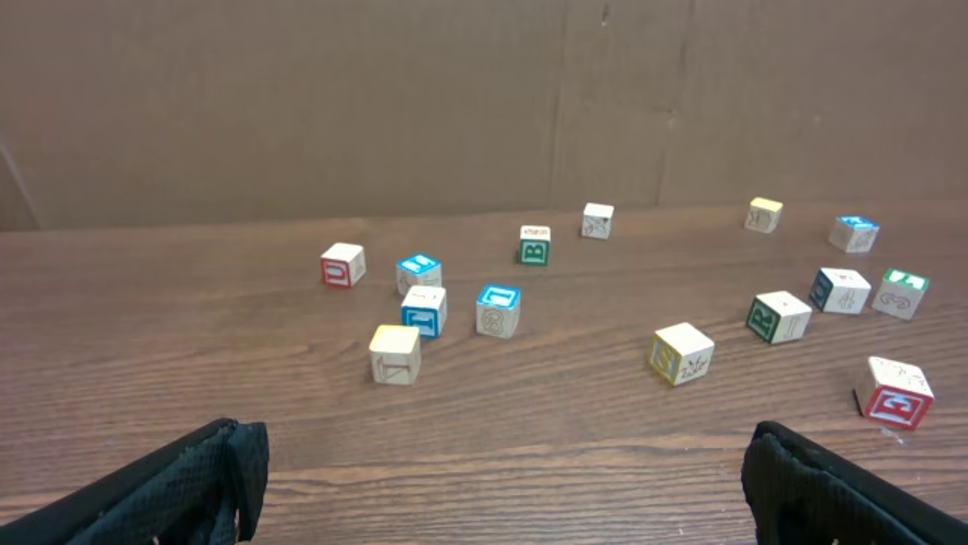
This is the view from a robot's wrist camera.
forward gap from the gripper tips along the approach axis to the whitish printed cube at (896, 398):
17.7 cm
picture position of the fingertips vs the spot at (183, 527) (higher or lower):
higher
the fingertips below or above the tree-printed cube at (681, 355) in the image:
below
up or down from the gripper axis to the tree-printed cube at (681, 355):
down
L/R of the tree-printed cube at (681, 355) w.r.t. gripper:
right
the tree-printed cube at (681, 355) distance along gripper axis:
20.9 cm
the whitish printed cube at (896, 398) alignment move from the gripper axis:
right: 26.6 cm, down: 13.9 cm
